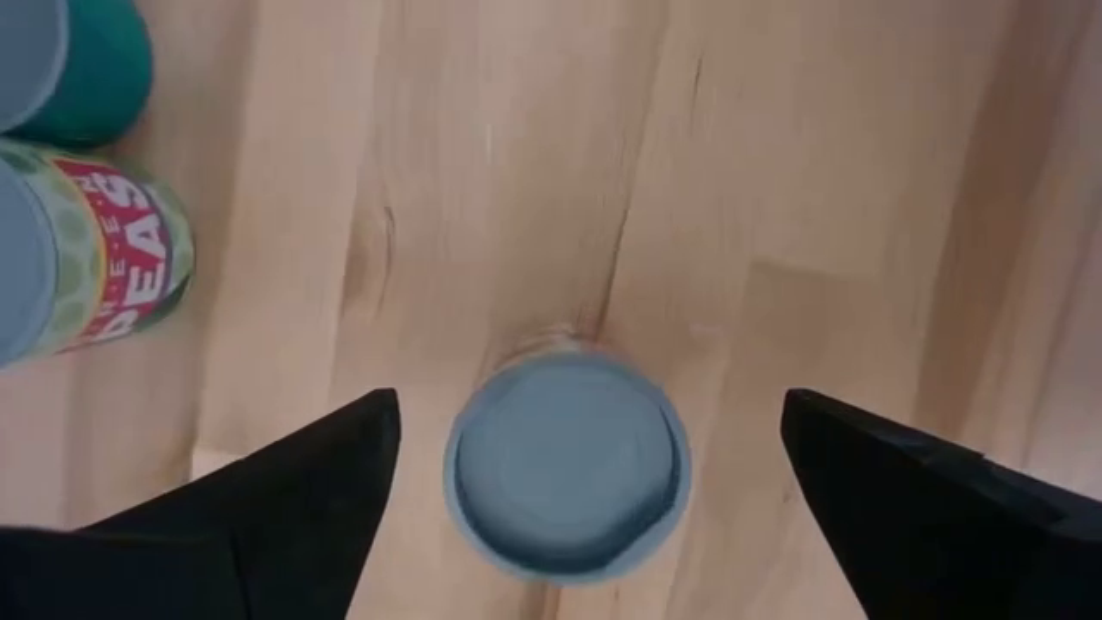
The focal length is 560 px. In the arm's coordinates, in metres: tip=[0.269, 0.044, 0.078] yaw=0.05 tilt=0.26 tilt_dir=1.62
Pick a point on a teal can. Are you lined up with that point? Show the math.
Teal can: at (74, 42)
Going straight down, the gripper lands at: (589, 374)
Gap right in the picture ≈ -0.145 m
Gap up in the picture ≈ 0.089 m
Picture right, in the arm's axes = (cos(yaw), sin(yaw)) = (cos(0.05), sin(0.05)) = (0.999, 0.050)
Picture up, in the arm's axes = (-sin(yaw), cos(yaw)) = (-0.050, 0.999)
Move = gap right × picture right + gap up × picture up = -0.145 × (0.999, 0.050) + 0.089 × (-0.050, 0.999) = (-0.149, 0.082) m
New position = tip + move = (0.269, 0.044) + (-0.149, 0.082) = (0.120, 0.126) m
Length of the move = √((-0.149)² + 0.082²) = 0.170 m
Lined up (within 0.02 m)? 0.170 ≥ 0.02, so no
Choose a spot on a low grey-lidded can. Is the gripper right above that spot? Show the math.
Low grey-lidded can: at (569, 467)
Going straight down, the gripper lands at: (589, 374)
Gap right in the picture ≈ -0.005 m
Gap up in the picture ≈ -0.025 m
Picture right, in the arm's axes = (cos(yaw), sin(yaw)) = (cos(0.05), sin(0.05)) = (0.999, 0.050)
Picture up, in the arm's axes = (-sin(yaw), cos(yaw)) = (-0.050, 0.999)
Move = gap right × picture right + gap up × picture up = -0.005 × (0.999, 0.050) + (-0.025) × (-0.050, 0.999) = (-0.004, -0.025) m
New position = tip + move = (0.269, 0.044) + (-0.004, -0.025) = (0.265, 0.019) m
Length of the move = √((-0.004)² + (-0.025)²) = 0.025 m
Lined up (within 0.02 m)? 0.025 ≥ 0.02, so no
